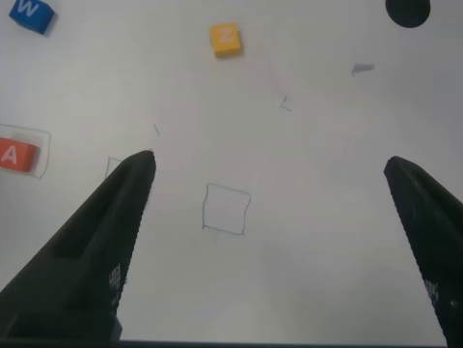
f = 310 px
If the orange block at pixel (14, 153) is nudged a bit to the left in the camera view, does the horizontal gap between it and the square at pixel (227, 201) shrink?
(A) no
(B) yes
A
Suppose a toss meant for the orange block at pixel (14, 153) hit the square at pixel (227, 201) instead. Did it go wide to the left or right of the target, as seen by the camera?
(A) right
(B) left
A
